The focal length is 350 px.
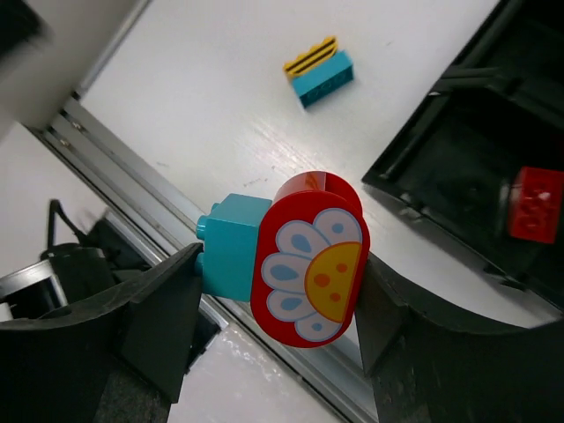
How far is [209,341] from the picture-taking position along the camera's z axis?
374mm

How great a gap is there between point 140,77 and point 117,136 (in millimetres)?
80

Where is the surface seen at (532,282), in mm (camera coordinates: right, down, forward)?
(177, 54, 250)

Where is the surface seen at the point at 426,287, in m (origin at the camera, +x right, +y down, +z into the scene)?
(0.135, 0.077, 0.338)

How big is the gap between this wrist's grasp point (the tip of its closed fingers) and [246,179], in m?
0.250

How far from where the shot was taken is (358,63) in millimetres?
374

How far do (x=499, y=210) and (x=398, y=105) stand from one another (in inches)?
5.63

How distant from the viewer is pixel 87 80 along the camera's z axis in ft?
1.528

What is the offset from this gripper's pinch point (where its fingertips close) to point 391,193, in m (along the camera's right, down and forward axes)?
(0.091, -0.032, 0.141)

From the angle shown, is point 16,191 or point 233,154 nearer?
point 233,154

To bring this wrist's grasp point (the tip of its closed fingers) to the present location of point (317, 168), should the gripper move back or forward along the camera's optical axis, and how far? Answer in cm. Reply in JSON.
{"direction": "forward", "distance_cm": 22.4}

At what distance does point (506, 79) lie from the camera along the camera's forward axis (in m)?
0.267

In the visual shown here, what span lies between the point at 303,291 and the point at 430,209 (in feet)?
0.607

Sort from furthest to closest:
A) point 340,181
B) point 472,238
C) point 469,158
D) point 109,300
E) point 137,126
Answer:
point 137,126
point 469,158
point 472,238
point 340,181
point 109,300

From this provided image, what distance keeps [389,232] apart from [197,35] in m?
0.327

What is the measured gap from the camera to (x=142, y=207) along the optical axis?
422mm

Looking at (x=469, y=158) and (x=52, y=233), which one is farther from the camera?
(x=52, y=233)

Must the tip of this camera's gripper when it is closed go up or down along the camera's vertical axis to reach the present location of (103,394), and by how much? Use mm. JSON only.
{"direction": "down", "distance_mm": 19}

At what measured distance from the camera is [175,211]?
0.411 meters

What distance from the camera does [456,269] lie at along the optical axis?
1.095ft

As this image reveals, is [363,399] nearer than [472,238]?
No

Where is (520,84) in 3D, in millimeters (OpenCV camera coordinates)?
(178, -97, 264)

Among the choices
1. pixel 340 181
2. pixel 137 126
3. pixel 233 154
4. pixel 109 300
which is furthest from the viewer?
pixel 137 126

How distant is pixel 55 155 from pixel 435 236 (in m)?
0.473

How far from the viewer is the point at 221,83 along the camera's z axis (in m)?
0.408

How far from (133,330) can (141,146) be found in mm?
388

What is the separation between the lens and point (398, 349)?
82 millimetres
